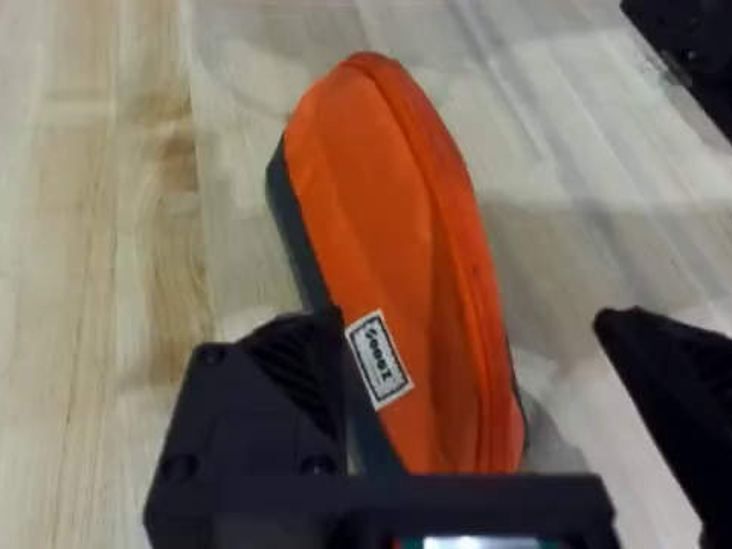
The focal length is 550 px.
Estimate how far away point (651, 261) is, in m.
0.335
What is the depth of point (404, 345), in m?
0.222
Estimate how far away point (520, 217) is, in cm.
34.3
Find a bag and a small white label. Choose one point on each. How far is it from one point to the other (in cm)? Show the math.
Bag: pixel (372, 200), depth ≈ 24.4 cm
Small white label: pixel (369, 336), depth ≈ 23.5 cm
Gap across the image ≈ 5.9 cm
Depth gap = 24.4 - 23.5 = 0.9 cm
Straight-line distance = √(gap across the image² + depth gap²) = √(5.9² + 0.9²) = 6.0 cm
